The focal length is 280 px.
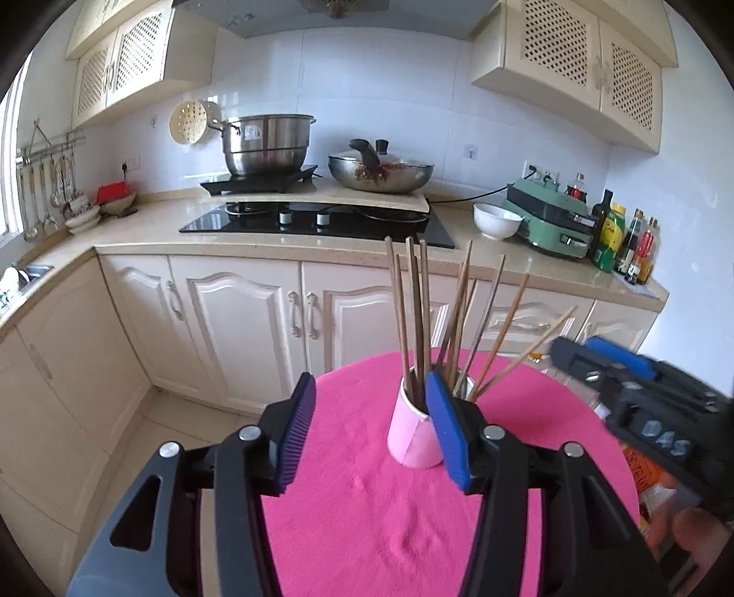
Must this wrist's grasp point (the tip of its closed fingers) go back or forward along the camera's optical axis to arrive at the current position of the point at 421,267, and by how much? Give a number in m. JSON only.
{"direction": "forward", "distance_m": 0.156}

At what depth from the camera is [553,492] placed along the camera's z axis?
0.055m

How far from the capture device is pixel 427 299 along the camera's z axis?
28.5 centimetres

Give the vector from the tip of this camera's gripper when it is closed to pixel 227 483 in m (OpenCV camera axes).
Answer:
(-0.035, 0.009, -0.077)

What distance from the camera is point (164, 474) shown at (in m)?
0.051

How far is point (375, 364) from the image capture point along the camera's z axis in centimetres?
44.2

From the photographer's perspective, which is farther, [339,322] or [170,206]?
[170,206]

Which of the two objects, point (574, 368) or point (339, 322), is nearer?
point (574, 368)

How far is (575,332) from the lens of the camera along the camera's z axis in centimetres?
68.5

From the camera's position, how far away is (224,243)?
0.603 metres

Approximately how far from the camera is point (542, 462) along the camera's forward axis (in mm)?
64

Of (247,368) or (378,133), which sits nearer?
(247,368)

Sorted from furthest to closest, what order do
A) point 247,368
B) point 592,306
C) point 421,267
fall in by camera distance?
point 247,368 > point 592,306 > point 421,267

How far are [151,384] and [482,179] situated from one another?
67.37 inches

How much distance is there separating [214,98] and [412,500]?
144.5 cm

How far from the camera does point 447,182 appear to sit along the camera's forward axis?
1016mm

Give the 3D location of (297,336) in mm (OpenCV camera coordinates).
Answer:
(-197, 79, 754)

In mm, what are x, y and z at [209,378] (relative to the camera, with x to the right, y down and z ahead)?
(-596, 265, 914)

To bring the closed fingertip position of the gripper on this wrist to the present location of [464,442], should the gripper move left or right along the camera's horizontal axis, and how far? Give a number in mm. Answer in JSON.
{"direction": "right", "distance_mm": 28}

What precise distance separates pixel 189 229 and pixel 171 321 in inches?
12.58

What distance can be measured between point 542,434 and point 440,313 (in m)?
0.396

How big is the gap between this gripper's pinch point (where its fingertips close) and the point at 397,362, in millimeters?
327

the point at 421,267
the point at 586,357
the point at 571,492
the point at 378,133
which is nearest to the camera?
the point at 571,492

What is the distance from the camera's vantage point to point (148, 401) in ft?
3.150

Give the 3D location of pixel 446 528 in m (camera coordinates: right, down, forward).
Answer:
(0.084, 0.239, 0.228)

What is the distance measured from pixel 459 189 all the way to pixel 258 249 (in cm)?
82.2

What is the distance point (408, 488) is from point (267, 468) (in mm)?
273
